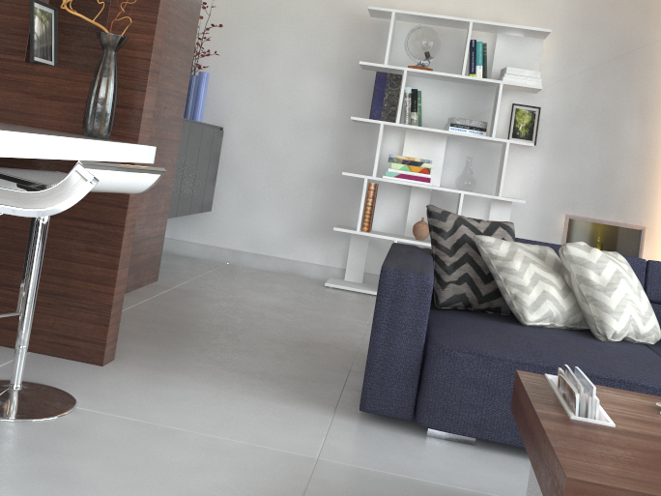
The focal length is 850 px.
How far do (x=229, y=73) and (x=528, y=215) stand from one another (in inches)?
87.2

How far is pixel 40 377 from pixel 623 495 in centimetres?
183

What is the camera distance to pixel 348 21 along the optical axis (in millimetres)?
5655

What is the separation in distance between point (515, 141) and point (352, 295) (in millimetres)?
1391

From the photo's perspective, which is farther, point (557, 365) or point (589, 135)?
point (589, 135)

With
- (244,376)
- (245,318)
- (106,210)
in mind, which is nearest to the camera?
(106,210)

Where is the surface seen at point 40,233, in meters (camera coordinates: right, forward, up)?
(-0.82, 2.38, 0.04)

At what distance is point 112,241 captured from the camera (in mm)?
2887

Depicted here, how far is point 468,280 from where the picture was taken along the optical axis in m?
3.33

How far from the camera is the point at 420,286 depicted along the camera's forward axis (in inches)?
108

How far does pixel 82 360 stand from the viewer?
2.93m

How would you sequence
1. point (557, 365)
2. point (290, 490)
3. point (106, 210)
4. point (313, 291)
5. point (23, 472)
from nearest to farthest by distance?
1. point (23, 472)
2. point (290, 490)
3. point (557, 365)
4. point (106, 210)
5. point (313, 291)

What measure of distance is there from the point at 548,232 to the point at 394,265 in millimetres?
3070

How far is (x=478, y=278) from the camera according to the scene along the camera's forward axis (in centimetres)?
335

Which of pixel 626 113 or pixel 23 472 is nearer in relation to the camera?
pixel 23 472

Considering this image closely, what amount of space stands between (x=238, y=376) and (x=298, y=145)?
2909 millimetres

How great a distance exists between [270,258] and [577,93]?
90.9 inches

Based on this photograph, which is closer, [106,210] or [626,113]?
[106,210]

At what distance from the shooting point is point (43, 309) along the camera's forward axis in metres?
2.93

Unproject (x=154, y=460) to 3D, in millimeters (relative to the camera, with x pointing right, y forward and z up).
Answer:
(-441, 2194, -526)

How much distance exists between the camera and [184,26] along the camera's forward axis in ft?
14.3

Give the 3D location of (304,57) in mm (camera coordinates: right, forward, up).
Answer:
(-173, 5708, 1293)

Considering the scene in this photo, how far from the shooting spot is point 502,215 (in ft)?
18.4
